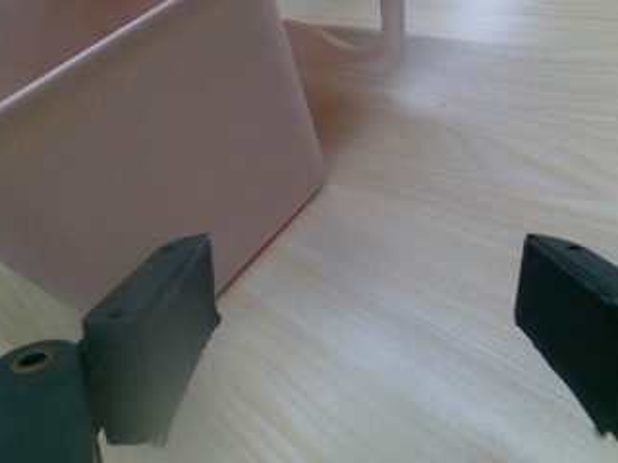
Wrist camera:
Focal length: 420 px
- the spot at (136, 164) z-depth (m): 0.160
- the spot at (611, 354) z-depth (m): 0.069
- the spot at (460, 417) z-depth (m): 0.150
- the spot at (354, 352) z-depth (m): 0.178
